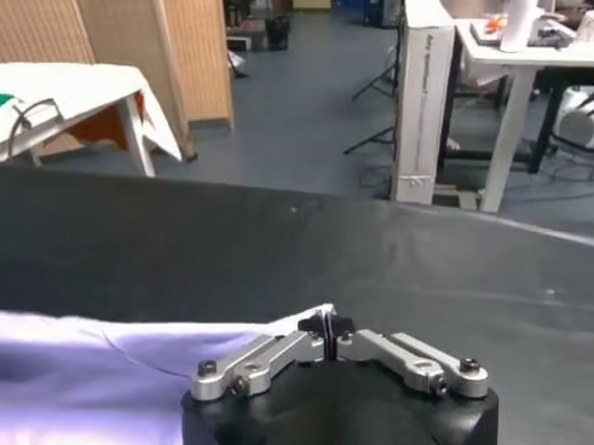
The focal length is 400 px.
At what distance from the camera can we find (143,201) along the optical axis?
535 mm

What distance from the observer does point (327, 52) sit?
14.706ft

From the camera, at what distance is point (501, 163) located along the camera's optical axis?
1.319m

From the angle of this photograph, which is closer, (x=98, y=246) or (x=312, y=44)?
(x=98, y=246)

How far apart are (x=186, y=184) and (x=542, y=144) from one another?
2048mm

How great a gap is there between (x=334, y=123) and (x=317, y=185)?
2.847 feet

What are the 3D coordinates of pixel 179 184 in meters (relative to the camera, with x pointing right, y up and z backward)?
(-0.165, 0.054, -0.566)

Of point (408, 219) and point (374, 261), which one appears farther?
point (408, 219)

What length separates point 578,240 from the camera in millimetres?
426

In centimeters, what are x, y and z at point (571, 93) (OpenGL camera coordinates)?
(163.4, 76.6, -231.7)

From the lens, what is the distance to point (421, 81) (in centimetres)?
106.5

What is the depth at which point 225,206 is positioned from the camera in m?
0.517

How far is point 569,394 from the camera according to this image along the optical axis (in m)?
0.285

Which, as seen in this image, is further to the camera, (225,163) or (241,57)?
(241,57)

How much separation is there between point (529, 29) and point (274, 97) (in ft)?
8.151

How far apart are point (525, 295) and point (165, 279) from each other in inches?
13.92

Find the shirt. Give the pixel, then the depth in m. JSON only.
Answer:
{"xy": [62, 362], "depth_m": 0.309}

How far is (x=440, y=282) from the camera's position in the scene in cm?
38.7
